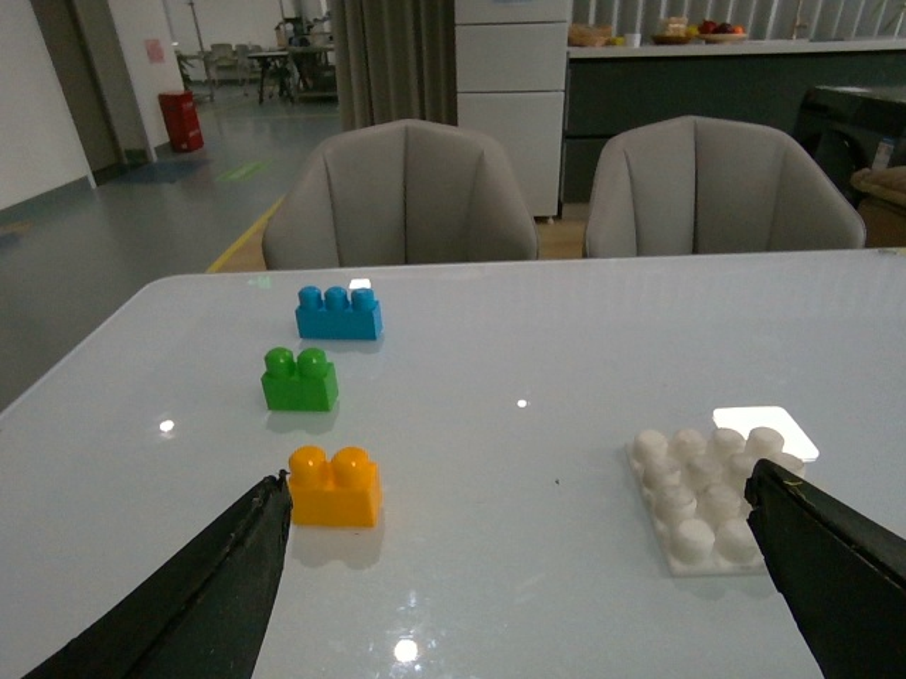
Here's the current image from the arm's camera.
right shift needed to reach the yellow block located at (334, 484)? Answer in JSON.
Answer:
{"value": false}
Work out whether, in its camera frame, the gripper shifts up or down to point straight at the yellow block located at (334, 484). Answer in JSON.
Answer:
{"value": "down"}
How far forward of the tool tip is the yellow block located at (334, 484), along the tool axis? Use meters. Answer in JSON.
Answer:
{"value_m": 0.227}
